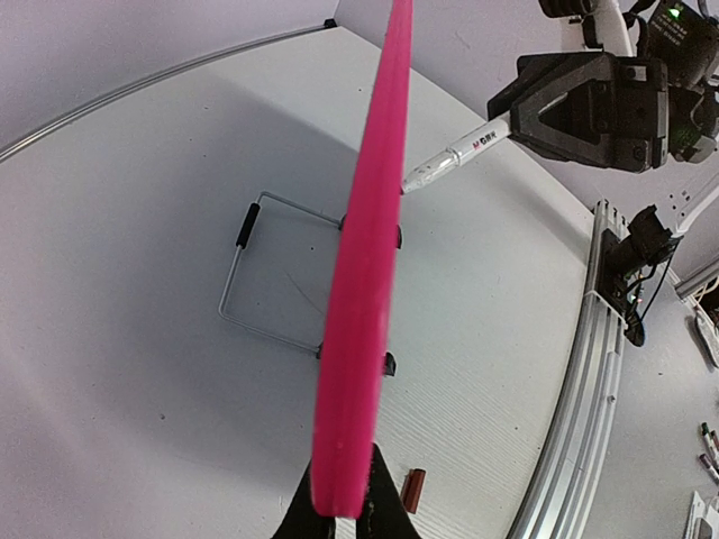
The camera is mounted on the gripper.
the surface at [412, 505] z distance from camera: 289 mm
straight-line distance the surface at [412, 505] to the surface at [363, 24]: 928 mm
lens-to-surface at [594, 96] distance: 172 mm
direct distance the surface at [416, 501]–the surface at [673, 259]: 870 mm
